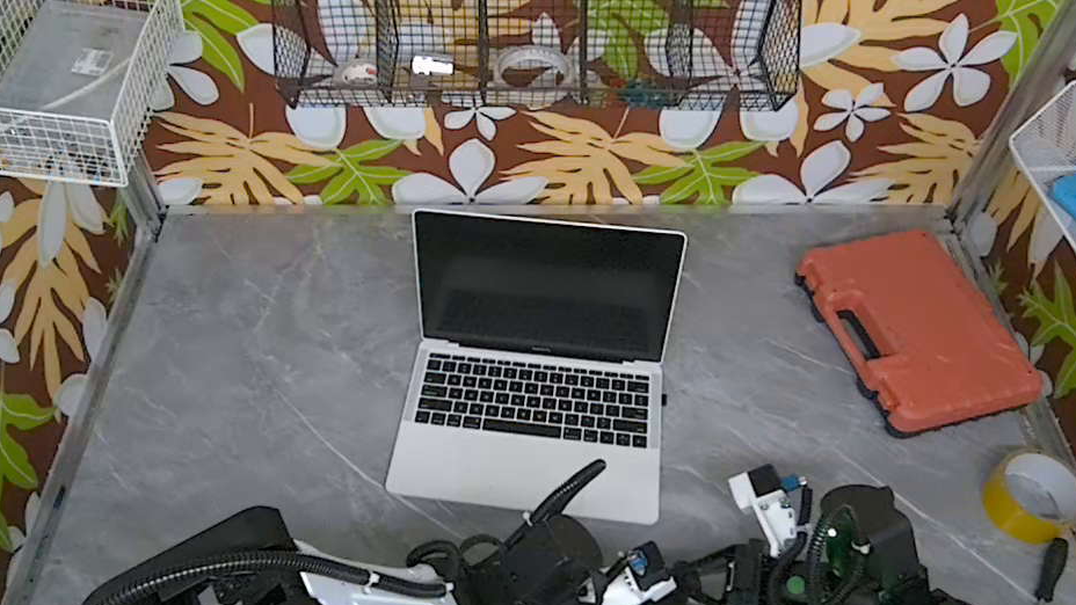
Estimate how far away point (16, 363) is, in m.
0.94
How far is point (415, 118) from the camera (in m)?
1.15
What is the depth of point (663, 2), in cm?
97.3
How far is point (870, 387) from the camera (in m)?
1.00
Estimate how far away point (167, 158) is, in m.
1.19
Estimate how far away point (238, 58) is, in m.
1.07
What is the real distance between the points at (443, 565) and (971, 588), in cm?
59.5
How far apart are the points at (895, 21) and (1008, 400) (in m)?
0.47
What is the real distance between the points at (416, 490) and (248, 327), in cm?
32.7
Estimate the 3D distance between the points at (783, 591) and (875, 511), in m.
0.11
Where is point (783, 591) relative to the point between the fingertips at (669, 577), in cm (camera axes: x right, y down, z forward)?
8.0, -1.8, -8.9
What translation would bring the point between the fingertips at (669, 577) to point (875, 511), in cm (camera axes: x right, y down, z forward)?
14.0, -9.8, -13.5
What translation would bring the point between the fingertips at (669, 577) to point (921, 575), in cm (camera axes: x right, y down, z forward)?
17.5, -4.7, -13.6
